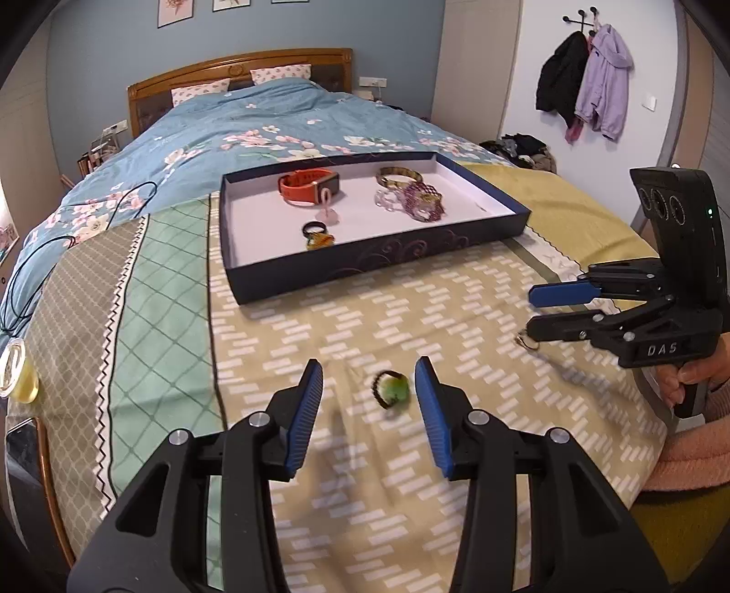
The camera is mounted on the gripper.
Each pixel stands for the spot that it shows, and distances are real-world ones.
distance between point x=217, y=471 and point x=231, y=163: 0.591 m
d_depth(point x=276, y=65, point x=489, y=377): 1.340 m
camera depth of point x=231, y=163: 0.492 m
distance camera to point x=246, y=115: 1.010 m
point x=489, y=377 to point x=509, y=110 straight line: 2.202 m
range offset point x=509, y=110 behind point x=217, y=471: 1.487 m
